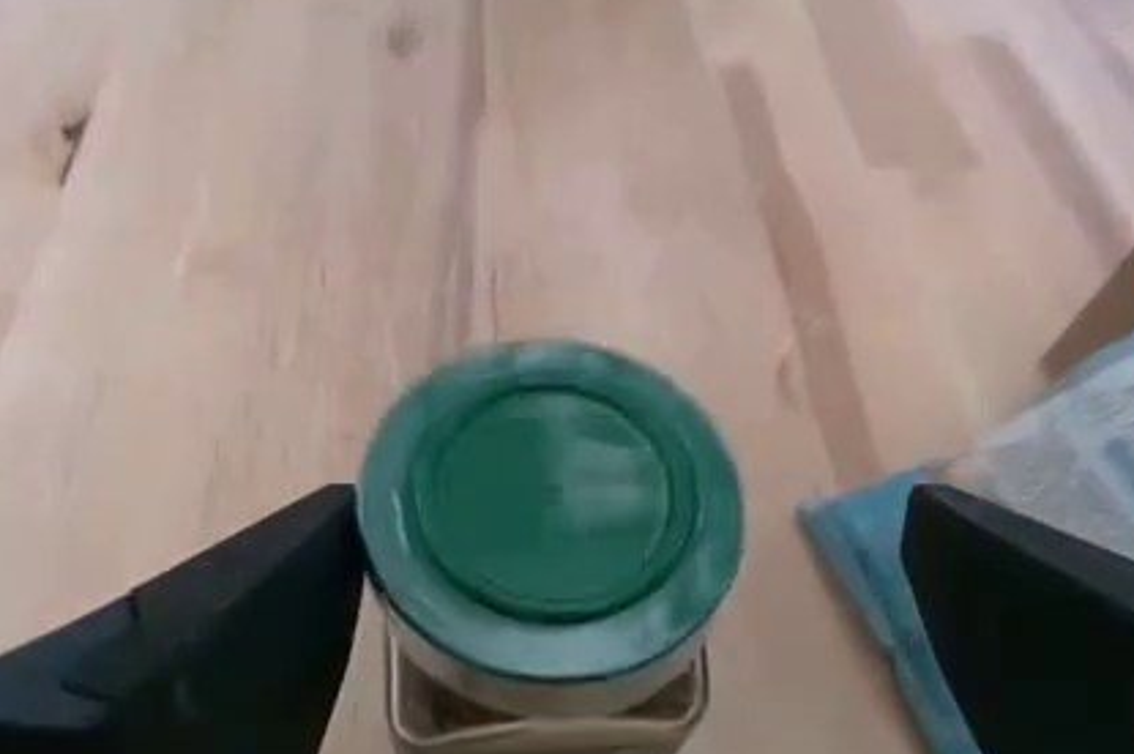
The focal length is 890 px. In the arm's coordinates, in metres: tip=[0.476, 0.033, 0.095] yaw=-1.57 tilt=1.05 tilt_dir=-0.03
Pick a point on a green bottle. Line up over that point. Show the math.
Green bottle: at (550, 580)
Spot straight below the gripper: (646, 536)
Offset right in the image ~ -0.012 m
Offset up in the image ~ -0.010 m
Image right, in the arm's axes = (cos(yaw), sin(yaw)) = (cos(-1.57), sin(-1.57)) = (0.001, -1.000)
Image up, in the arm's axes = (-sin(yaw), cos(yaw)) = (1.000, 0.001)
Move = offset right * image right + offset up * image up = -0.012 * (0.001, -1.000) + (-0.010) * (1.000, 0.001) = (-0.010, 0.012) m
Target = tip + move = (0.476, 0.033) + (-0.010, 0.012) = (0.466, 0.045) m
Length of the move = sqrt((-0.010)**2 + 0.012**2) = 0.016 m
Lined up before moving (within 0.02 m)? 0.016 < 0.02, so yes
